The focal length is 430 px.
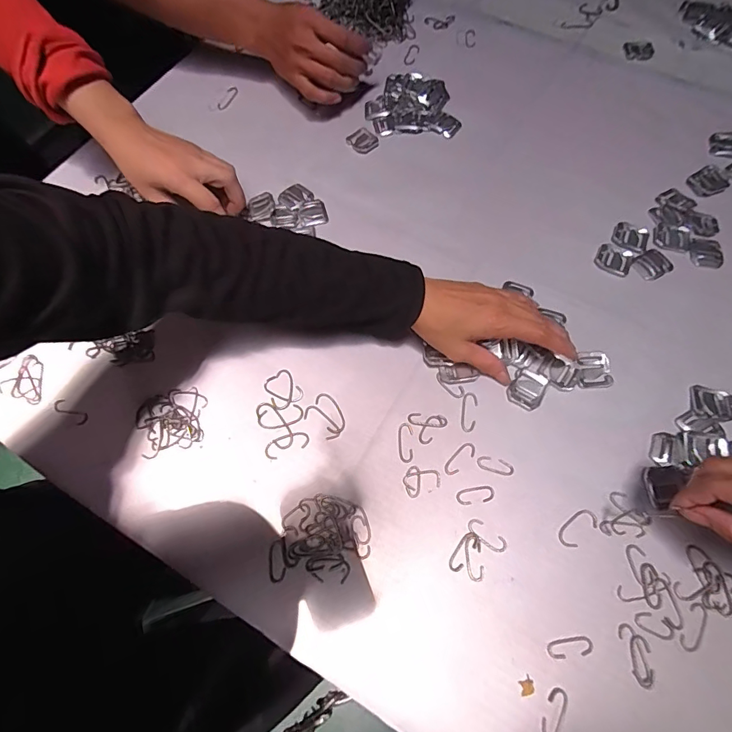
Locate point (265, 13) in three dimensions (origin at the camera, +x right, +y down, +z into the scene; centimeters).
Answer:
(-11.7, -41.1, 50.0)

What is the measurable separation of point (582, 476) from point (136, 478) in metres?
0.38

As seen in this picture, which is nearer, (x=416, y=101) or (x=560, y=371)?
(x=560, y=371)

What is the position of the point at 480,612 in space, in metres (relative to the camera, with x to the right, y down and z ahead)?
(0.087, 0.189, 0.327)

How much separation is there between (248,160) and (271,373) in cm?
29.1

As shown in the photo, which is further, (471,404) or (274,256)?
(471,404)

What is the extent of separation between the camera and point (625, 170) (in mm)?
489

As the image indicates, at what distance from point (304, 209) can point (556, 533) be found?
407 mm

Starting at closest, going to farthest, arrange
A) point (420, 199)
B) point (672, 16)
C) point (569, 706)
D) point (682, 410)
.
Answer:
point (569, 706) < point (682, 410) < point (420, 199) < point (672, 16)

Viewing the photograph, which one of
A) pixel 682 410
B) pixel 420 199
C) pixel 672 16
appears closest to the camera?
pixel 682 410

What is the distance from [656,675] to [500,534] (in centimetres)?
13.8

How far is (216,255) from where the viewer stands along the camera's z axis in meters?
0.29

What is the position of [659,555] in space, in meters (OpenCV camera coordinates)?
(0.232, 0.150, 0.338)

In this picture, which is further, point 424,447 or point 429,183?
point 429,183

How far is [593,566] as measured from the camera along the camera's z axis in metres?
0.34

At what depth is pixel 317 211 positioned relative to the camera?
482 mm

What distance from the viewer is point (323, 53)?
492mm

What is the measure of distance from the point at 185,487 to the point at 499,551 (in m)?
0.27

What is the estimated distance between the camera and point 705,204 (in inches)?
18.43

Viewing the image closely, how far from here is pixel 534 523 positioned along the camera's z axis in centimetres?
35.1

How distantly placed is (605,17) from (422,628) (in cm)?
79.5

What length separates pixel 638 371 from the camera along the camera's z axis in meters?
0.40

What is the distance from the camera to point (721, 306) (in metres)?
0.42
